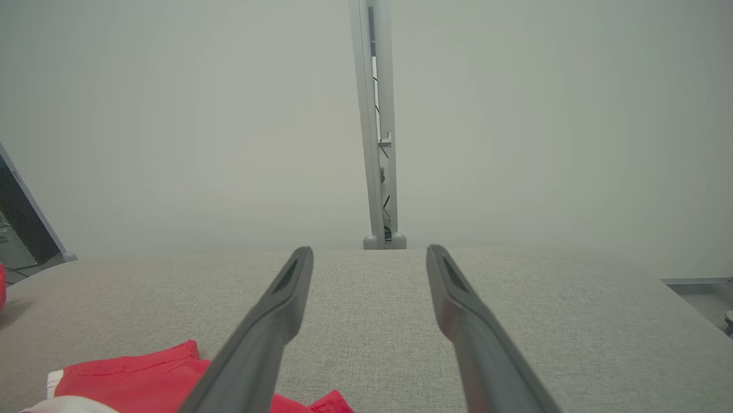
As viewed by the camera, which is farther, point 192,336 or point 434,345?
point 192,336

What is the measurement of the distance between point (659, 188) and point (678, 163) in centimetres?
6.4

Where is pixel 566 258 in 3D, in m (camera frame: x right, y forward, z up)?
(0.288, 0.398, -0.043)

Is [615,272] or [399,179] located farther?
[399,179]

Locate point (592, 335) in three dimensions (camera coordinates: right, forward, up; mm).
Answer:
(222, 268, -104)

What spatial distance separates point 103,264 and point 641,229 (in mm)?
1198

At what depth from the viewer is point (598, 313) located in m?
0.29

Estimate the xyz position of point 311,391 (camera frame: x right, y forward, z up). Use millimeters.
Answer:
(-47, 238, -139)

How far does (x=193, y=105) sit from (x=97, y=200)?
1.389 feet

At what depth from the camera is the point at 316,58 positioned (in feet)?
1.92

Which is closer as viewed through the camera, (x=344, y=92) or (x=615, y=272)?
(x=615, y=272)

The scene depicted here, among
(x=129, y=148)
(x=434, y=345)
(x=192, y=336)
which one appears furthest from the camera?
(x=129, y=148)

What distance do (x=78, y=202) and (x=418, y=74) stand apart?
3.188ft

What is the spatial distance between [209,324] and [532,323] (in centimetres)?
35.3

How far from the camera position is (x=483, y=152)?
643 mm

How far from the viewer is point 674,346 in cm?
25.1

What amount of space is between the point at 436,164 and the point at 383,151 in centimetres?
13.1

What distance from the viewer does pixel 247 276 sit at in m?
0.41

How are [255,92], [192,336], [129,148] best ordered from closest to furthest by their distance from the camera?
1. [192,336]
2. [255,92]
3. [129,148]

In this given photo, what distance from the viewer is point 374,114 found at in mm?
634

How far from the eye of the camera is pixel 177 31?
0.57 metres

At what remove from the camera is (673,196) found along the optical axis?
0.64 m

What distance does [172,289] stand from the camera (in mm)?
393
